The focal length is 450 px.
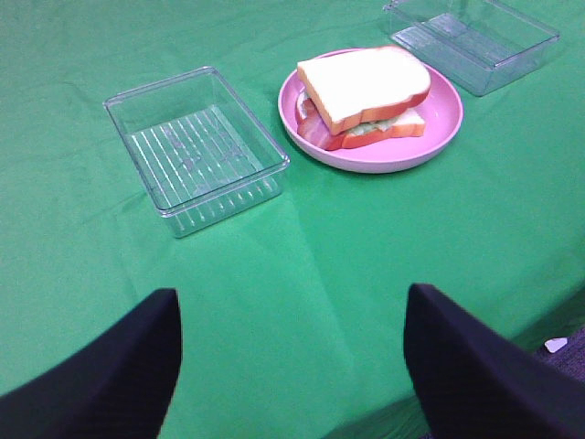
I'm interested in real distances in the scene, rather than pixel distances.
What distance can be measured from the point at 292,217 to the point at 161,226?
5.15 inches

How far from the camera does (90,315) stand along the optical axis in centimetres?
38.7

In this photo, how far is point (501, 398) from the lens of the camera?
0.072 meters

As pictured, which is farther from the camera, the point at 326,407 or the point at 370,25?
the point at 370,25

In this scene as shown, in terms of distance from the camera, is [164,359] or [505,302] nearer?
[164,359]

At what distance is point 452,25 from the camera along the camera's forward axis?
685 millimetres

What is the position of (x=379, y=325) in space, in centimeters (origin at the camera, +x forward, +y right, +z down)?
(37.9, 7.5, 10.5)

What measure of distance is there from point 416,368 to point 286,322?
27.7 centimetres

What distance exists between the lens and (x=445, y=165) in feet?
1.632

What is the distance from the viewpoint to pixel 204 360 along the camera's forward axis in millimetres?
360

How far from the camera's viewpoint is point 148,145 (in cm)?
52.1

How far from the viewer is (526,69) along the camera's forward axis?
1.945 ft

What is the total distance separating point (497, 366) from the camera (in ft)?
0.258

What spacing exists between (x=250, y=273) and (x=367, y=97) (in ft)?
0.753

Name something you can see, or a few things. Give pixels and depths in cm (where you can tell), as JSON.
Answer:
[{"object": "stacked toy sandwich", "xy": [367, 98], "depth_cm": 48.9}, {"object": "empty clear plastic tray", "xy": [196, 145]}, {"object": "round pink plate", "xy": [439, 127], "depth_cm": 52.3}]

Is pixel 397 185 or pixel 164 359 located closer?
pixel 164 359

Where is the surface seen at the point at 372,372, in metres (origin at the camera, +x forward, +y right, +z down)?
(0.354, 0.064, 0.135)

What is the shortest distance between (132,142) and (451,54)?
41.1cm
